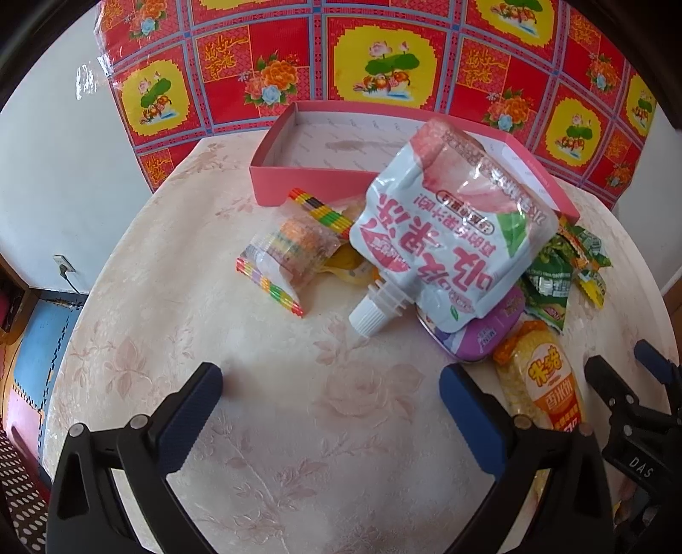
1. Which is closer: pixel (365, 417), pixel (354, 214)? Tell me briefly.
Of pixel (365, 417) and pixel (354, 214), nearest the camera position is pixel (365, 417).
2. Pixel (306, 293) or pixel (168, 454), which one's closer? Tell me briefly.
Looking at pixel (168, 454) and pixel (306, 293), the camera sits closer to pixel (168, 454).
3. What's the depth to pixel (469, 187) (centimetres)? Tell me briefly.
The z-distance from the camera to pixel (469, 187) is 8.2cm.
